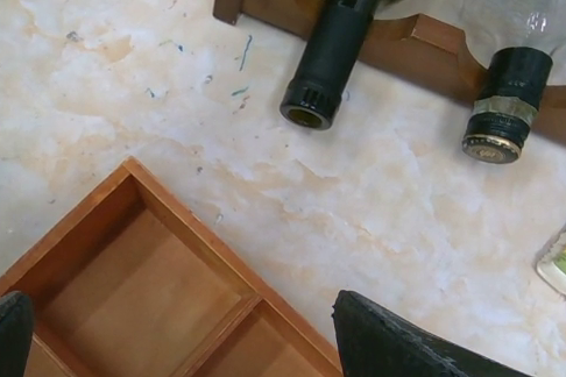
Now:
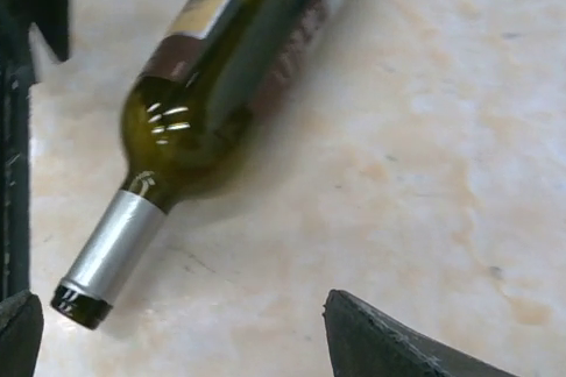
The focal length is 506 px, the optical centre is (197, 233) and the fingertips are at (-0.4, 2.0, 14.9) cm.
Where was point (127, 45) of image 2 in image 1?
out of view
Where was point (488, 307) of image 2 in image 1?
[84, 66]
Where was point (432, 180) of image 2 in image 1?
out of view
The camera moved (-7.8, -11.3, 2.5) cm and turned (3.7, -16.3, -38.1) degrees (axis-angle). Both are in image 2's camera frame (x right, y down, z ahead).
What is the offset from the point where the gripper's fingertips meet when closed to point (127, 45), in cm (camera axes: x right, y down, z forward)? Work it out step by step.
Same point in image 1: out of view, so can't triangulate
Estimated depth ~ 33.3 cm
Right of the camera = (x - centre x) * depth / focal length = (127 - 197) * 33.3 / 506 = -4.6 cm
Down from the camera = (y - centre y) * depth / focal length = (45 - 233) * 33.3 / 506 = -12.4 cm
Offset = (right, down, depth) - fingertips = (-4.6, -12.4, 33.3) - (-0.4, 2.0, 14.9) = (-4.2, -14.4, 18.4) cm
Between the fingers? no
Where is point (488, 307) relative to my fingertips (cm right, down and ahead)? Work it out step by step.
Same point in image 1: (84, 66)
Lens distortion: small
Corrected for the turn = (84, 66) rotated by (-3.7, 16.3, 38.1) degrees = (335, 111)
Shift in y = 111 - 307 = -196 px
Pixels from centre = 111 - 233 = -122 px
Depth = (focal length * move down - pixels from centre * move ahead) / shift = (506 * (-11.3) - (-122) * 2.5) / (-196) = (-5717.8 - (-305)) / (-196) = -5412.8 / (-196) = 27.6 cm
Right of the camera ~ 16.0 cm
Down from the camera ~ 4.1 cm
Offset = (right, down, depth) - fingertips = (16.0, 4.1, 27.6) - (-0.4, 2.0, 14.9) = (16.4, 2.1, 12.7) cm
Between the fingers? no
